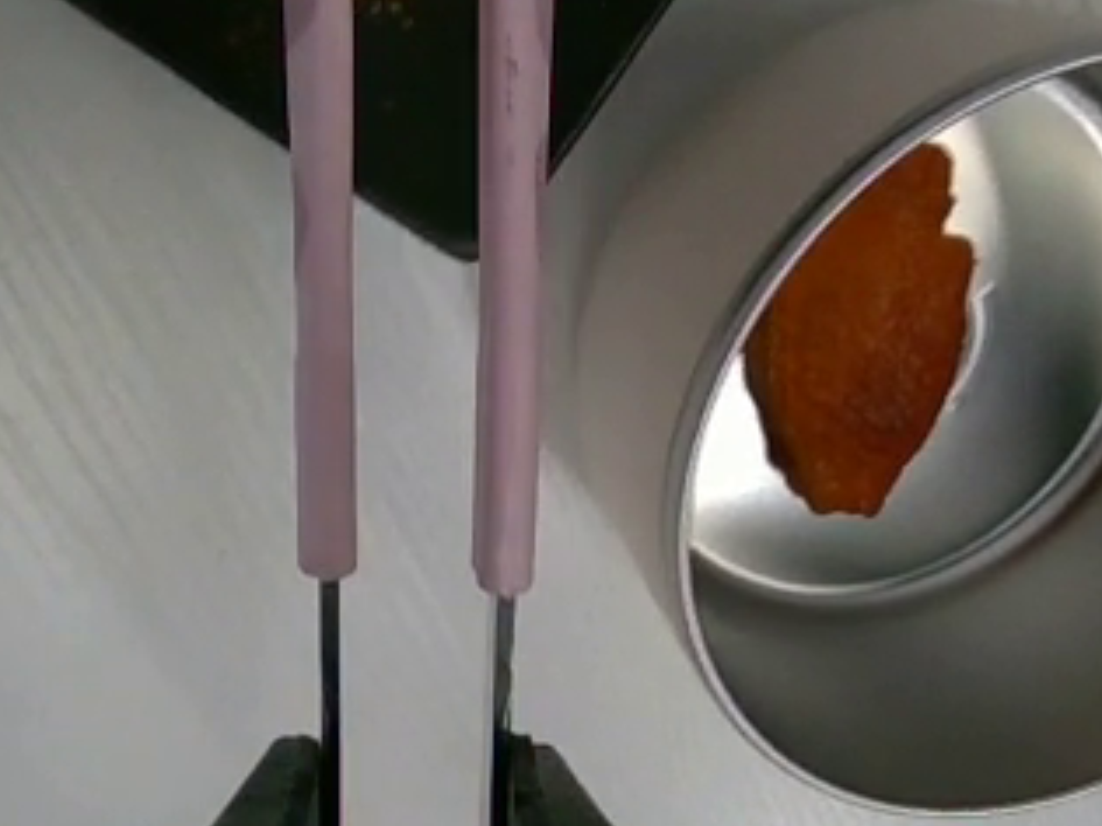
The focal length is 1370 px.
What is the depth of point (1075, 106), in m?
0.226
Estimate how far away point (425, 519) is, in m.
0.244
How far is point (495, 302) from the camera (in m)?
0.128
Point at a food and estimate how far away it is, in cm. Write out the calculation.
Pixel: (862, 334)
Edges: (784, 477), (950, 201)
Size in pixels = sqrt((950 - 784)**2 + (477 - 201)**2) = 322 px
Actual size ~ 5.2 cm
Depth = focal length * actual size / size in pixels = 1370 * 5.2 / 322 = 22.1 cm
